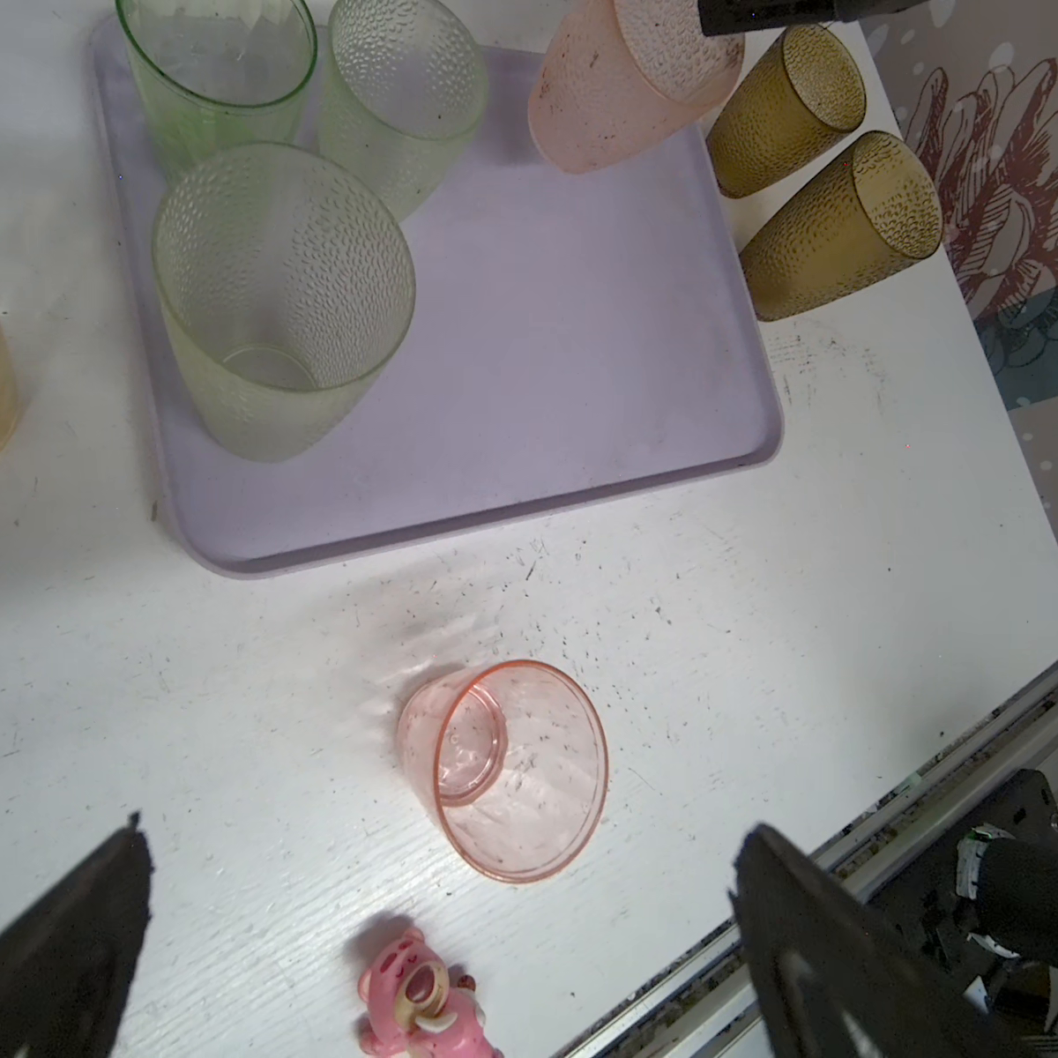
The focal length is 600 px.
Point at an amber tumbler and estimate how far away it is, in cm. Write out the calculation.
Position in the image: (859, 226)
Endpoints: (810, 182), (864, 287)
Span in pixels = √((864 - 810)² + (287 - 182)²) = 118 px
True span ≈ 6.7 cm
Distance = focal length × true span / span in pixels = 600 × 6.7 / 118 = 34.1 cm
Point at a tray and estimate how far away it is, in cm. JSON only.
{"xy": [577, 380], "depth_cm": 35.6}
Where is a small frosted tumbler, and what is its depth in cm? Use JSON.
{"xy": [500, 733], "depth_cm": 29.8}
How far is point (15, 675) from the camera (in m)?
0.237
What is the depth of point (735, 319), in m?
0.412
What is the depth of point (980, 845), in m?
0.385
